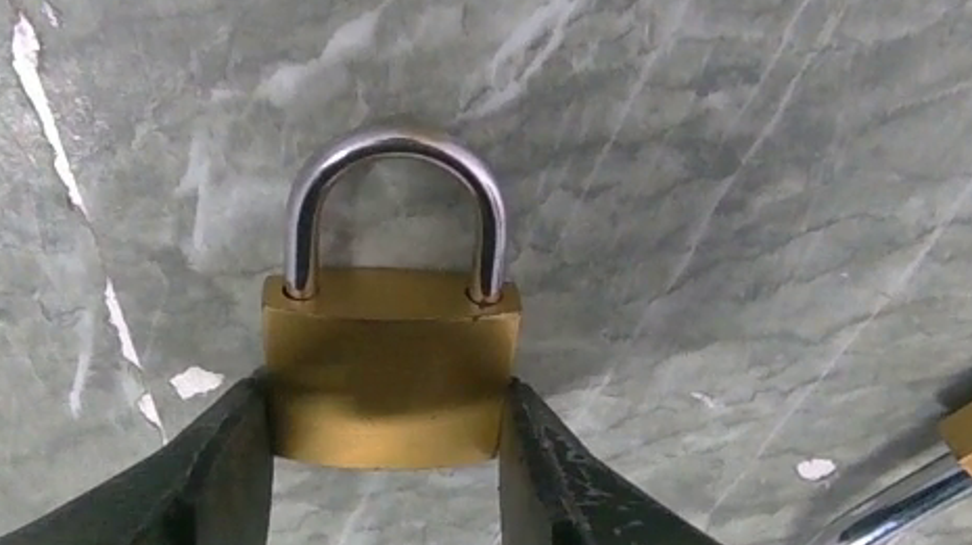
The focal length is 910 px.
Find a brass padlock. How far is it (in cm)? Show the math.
Position in the image: (389, 341)
Edges: (264, 298), (519, 298)
Size in the image = 519 - 264 = 255 px
Actual size ≈ 3.7 cm
Depth = focal length · actual size / size in the image = 910 · 3.7 / 255 = 13.2 cm
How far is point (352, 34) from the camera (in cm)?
11.3
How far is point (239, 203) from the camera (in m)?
0.128
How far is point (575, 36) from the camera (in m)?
0.113
